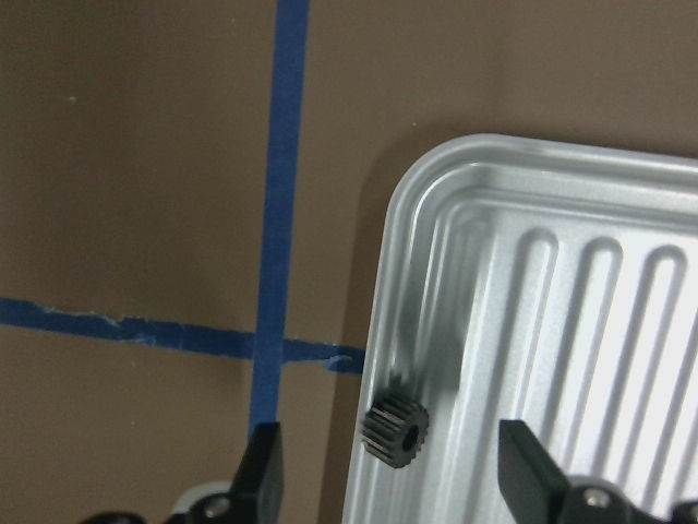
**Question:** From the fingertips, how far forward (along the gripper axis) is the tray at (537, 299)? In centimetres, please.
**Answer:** around 1.1 centimetres

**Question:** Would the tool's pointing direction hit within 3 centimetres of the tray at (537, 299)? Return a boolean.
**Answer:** false

